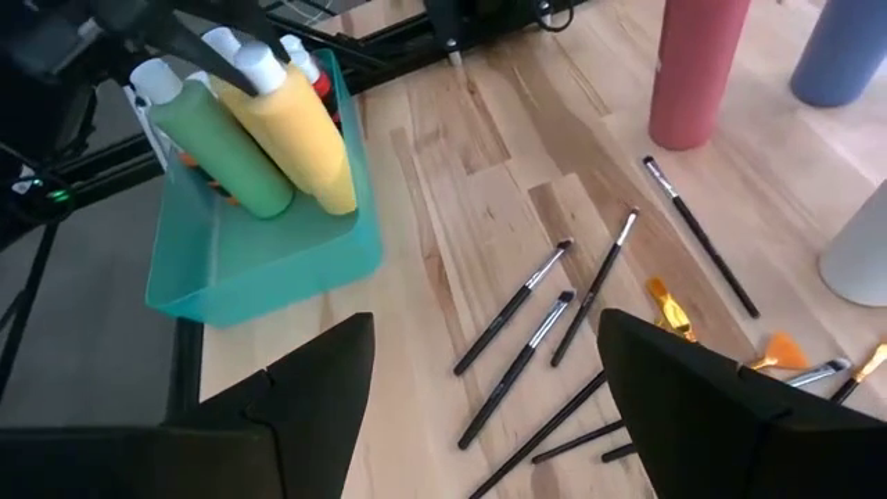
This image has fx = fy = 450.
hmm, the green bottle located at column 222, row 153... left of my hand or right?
left

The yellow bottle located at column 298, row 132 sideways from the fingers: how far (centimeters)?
left 12.8 cm

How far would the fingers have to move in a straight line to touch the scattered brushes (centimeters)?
21.3 cm

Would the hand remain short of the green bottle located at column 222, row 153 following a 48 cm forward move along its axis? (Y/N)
N

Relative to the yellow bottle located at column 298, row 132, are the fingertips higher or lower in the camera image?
lower

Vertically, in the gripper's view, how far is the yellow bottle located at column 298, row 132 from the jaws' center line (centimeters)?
up 1.9 cm

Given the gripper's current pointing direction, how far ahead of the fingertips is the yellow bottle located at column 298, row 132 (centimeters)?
25.4 cm

